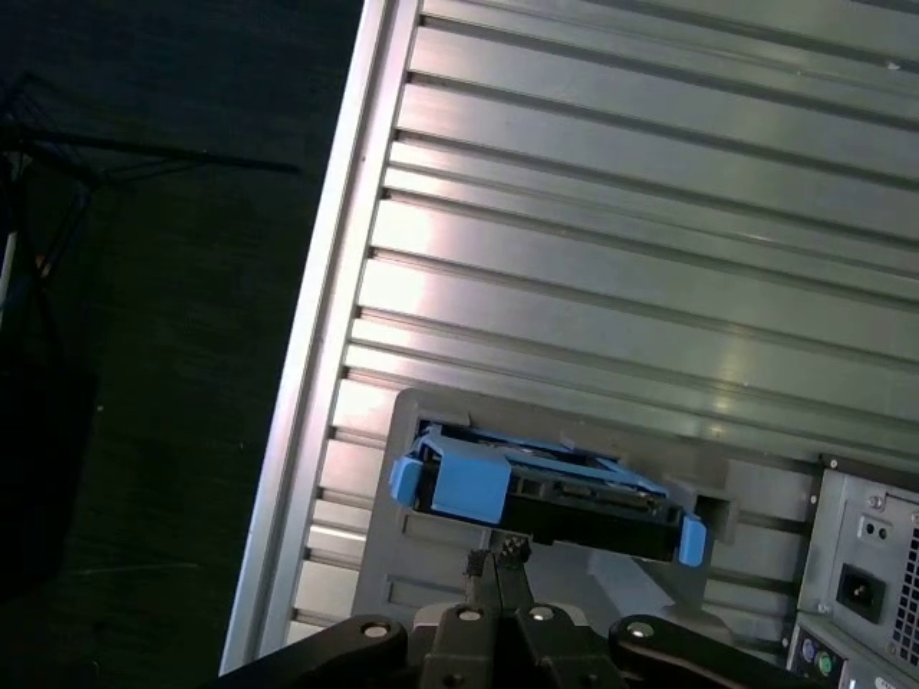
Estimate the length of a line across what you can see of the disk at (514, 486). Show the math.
Real size ≈ 11.5 cm
Opposite edges: (393, 462), (704, 525)
Apparent size = sqrt((704 - 393)^2 + (525 - 462)^2) = 317 px
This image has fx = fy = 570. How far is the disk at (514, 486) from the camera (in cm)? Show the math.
Distance = focal length * real size / apparent size = 570 * 11.5 / 317 = 20.7 cm
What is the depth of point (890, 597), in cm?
30.7
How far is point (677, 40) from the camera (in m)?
0.37
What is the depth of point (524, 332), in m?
0.37
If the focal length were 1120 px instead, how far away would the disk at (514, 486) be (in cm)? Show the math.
Distance = focal length * real size / apparent size = 1120 * 11.5 / 317 = 40.6 cm
